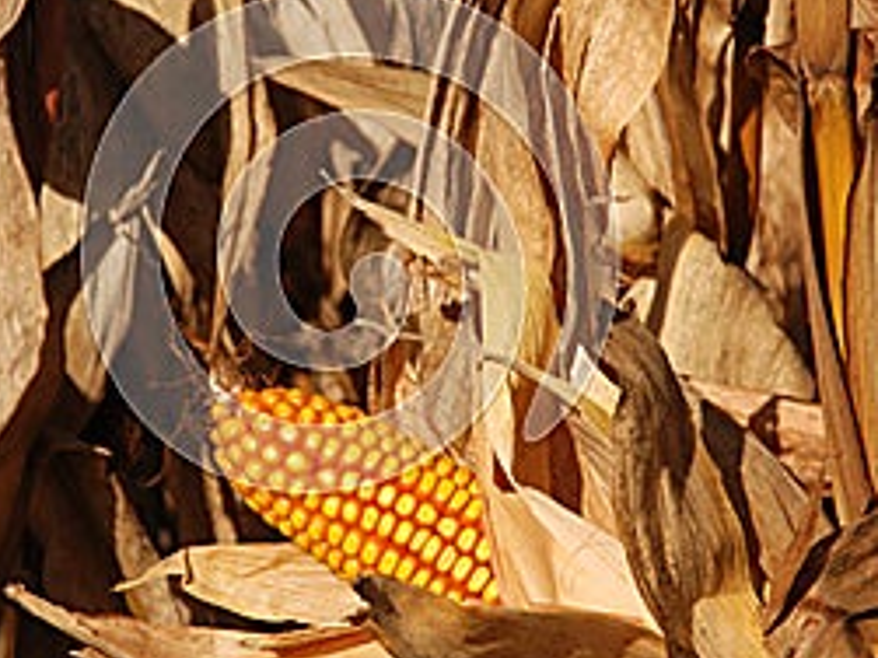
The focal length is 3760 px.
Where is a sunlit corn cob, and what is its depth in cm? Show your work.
Location: (355, 491)
Edges: (215, 414), (494, 582)
Span in the image = sqrt((494 - 215)^2 + (582 - 414)^2) = 326 px
Real span: about 11.2 cm
Depth = focal length * real span / span in the image = 3760 * 11.2 / 326 = 129.2 cm
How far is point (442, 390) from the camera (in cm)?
134.0
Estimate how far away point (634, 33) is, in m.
1.33
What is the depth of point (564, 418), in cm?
131.4
